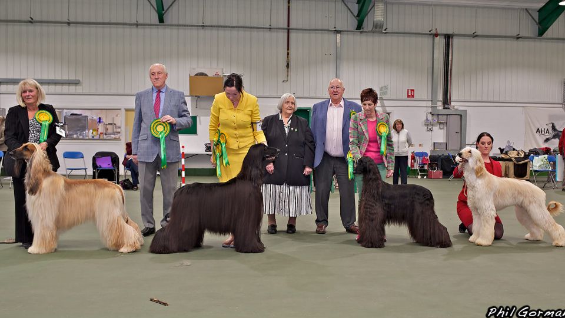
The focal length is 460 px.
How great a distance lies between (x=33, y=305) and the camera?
8.88ft

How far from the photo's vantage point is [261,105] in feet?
49.9

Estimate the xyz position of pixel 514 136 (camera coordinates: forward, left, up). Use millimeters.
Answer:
(16096, -8082, 768)

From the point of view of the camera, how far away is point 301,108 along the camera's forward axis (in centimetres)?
1521

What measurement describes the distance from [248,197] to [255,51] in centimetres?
1156

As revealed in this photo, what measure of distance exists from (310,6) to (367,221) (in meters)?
12.0

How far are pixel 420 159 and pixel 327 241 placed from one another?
451 inches

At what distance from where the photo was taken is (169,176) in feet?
16.0

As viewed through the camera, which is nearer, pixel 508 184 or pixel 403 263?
pixel 403 263

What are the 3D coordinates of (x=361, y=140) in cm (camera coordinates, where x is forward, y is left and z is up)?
(493, -84, 20)

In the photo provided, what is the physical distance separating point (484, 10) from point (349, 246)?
14.1 m

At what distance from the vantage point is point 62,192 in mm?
4023

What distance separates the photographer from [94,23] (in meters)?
14.3

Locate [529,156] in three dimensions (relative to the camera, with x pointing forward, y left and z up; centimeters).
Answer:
(1257, -673, 6)

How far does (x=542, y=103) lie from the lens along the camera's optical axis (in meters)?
16.1

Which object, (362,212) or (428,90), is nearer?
(362,212)

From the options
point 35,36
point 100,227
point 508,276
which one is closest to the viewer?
point 508,276

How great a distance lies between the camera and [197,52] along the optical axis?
14790 mm

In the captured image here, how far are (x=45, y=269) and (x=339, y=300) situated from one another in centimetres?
230

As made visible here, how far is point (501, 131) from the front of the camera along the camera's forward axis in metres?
16.0

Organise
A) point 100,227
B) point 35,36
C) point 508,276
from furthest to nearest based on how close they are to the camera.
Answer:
point 35,36 → point 100,227 → point 508,276

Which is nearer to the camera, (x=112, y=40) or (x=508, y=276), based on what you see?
(x=508, y=276)

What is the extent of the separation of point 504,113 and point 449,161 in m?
3.46
